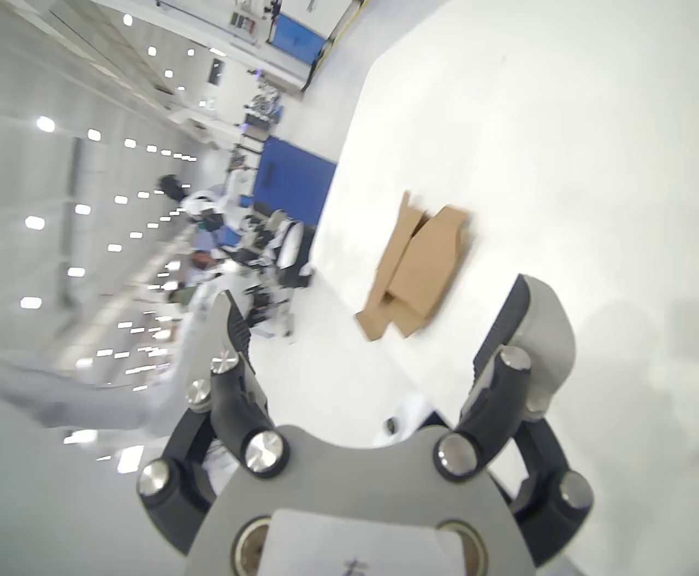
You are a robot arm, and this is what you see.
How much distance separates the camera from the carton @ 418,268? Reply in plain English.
Estimated at 34 cm.

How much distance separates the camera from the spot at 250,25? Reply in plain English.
Estimated at 440 cm.

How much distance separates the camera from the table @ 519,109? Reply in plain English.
Estimated at 28 cm.

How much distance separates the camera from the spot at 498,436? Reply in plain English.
Estimated at 6 cm.

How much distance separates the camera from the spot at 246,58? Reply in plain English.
Estimated at 453 cm.

